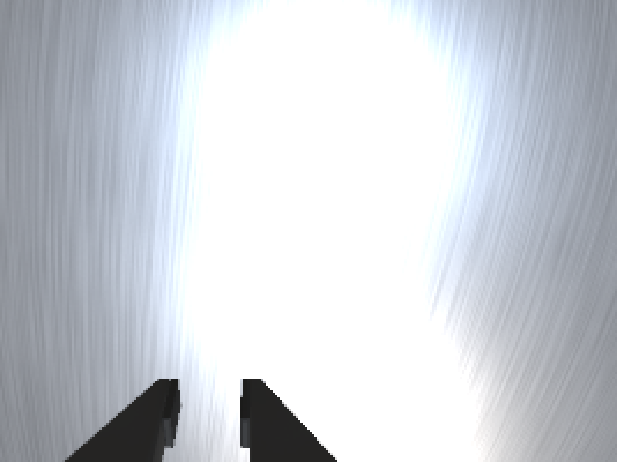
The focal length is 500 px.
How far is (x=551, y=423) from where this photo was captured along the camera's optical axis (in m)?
0.177

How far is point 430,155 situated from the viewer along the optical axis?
140mm

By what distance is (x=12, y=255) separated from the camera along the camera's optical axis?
13.3cm

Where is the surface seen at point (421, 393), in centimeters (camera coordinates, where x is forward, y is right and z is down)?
(16.4, 4.0, 5.5)

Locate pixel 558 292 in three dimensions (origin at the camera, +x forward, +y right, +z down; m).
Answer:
(0.159, 0.087, 0.018)

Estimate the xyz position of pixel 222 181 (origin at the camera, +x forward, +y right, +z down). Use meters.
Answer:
(0.135, -0.023, -0.014)

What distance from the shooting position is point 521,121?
14.0 centimetres

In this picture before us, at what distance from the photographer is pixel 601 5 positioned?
132 mm

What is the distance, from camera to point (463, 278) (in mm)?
153

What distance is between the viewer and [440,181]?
0.469ft

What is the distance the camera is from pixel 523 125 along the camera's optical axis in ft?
0.462

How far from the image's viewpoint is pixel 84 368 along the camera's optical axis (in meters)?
0.147
